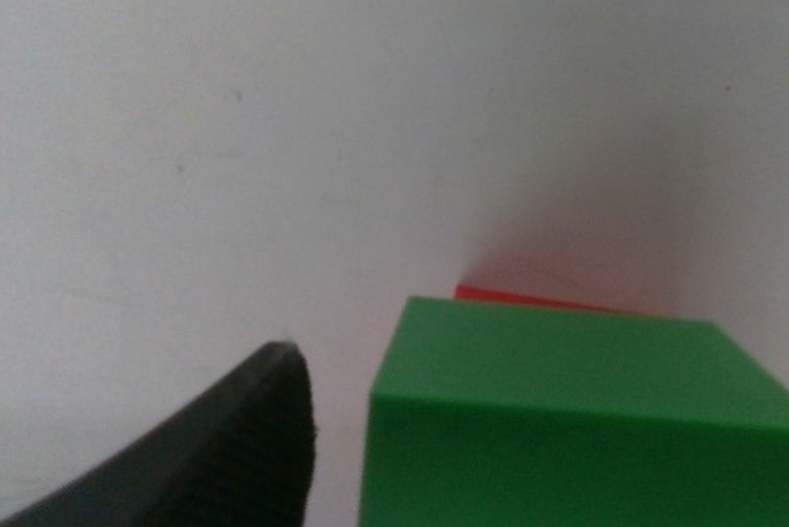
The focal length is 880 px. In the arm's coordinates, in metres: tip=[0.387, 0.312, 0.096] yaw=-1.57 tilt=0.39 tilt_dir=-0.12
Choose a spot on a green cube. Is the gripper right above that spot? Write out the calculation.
Green cube: at (592, 422)
Going straight down, the gripper lands at: (562, 418)
Offset right in the image ≈ 0.001 m
Offset up in the image ≈ 0.005 m
Image right, in the arm's axes = (cos(yaw), sin(yaw)) = (cos(-1.57), sin(-1.57)) = (0.001, -1.000)
Image up, in the arm's axes = (-sin(yaw), cos(yaw)) = (1.000, 0.001)
Move = offset right × image right + offset up × image up = 0.001 × (0.001, -1.000) + 0.005 × (1.000, 0.001) = (0.005, -0.001) m
Target = tip + move = (0.387, 0.312) + (0.005, -0.001) = (0.392, 0.311) m
Distance to move = √(0.005² + (-0.001)²) = 0.005 m
Lined up (within 0.02 m)? 0.005 < 0.02, so yes
